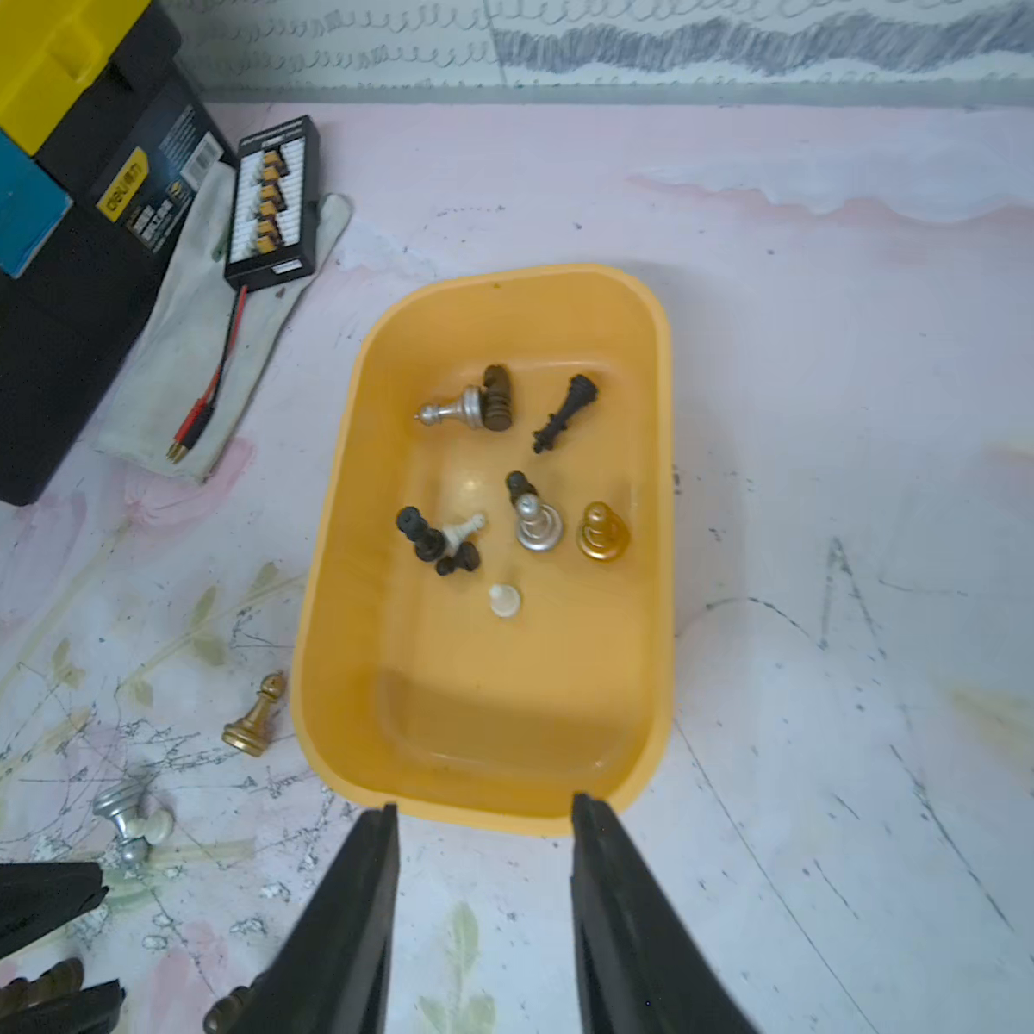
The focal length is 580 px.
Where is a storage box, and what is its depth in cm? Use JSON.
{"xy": [348, 501], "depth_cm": 29.7}
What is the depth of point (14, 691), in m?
0.391
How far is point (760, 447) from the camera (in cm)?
30.0
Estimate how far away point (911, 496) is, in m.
0.272
